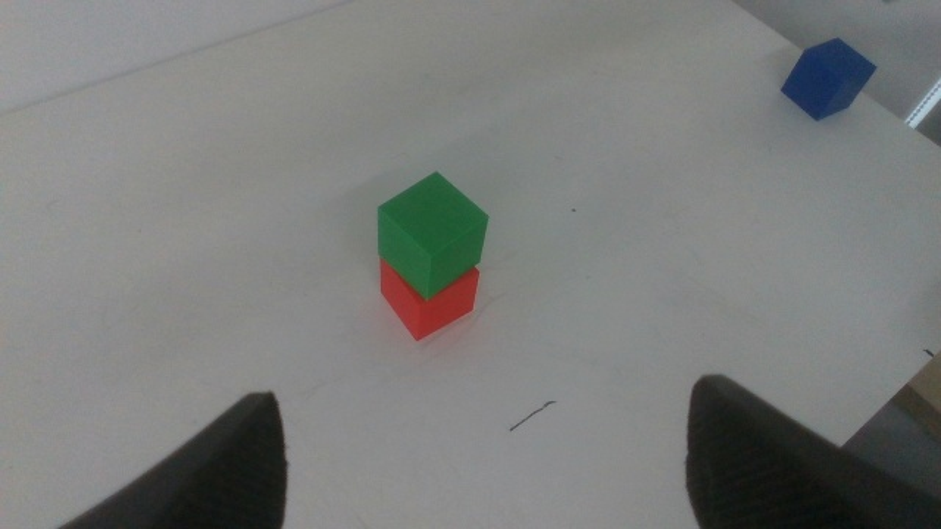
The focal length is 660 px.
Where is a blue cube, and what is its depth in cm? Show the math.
Location: (827, 77)
Opposite edges: (799, 58), (854, 99)
Size in pixels = sqrt((854 - 799)^2 + (99 - 58)^2) = 69 px
Real size: about 6.7 cm
Depth = focal length * real size / size in pixels = 660 * 6.7 / 69 = 64.1 cm
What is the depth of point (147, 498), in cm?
8.1
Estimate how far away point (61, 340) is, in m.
0.47
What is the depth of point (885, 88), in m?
0.77
